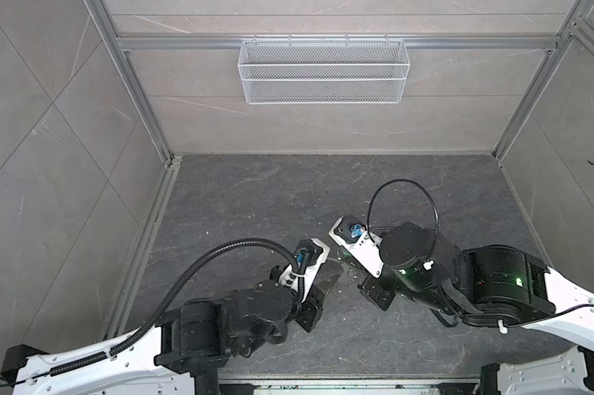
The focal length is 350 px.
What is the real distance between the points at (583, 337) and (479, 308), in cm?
13.5
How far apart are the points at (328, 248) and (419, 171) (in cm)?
74.3
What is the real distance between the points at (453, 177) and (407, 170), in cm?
15.4
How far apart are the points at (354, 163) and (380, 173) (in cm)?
9.7
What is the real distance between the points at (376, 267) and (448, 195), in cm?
71.7
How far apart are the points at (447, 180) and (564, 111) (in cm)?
37.0
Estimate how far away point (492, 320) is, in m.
0.372
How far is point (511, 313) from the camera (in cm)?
36.1
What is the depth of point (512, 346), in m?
0.830
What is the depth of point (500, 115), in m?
1.148
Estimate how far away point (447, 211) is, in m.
1.098
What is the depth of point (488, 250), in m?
0.405
